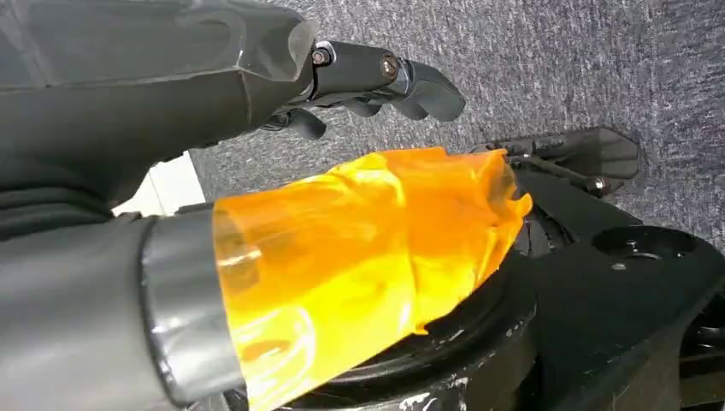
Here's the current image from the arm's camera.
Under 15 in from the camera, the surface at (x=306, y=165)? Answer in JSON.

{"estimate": false}

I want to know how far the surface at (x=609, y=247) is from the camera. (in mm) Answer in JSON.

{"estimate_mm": 222}

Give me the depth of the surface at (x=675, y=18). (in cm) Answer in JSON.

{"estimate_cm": 44.8}

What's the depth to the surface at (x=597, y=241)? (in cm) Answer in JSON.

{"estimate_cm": 22.5}

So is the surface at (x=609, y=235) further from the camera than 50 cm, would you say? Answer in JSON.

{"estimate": false}

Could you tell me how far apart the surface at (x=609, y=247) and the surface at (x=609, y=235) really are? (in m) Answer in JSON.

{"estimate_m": 0.011}

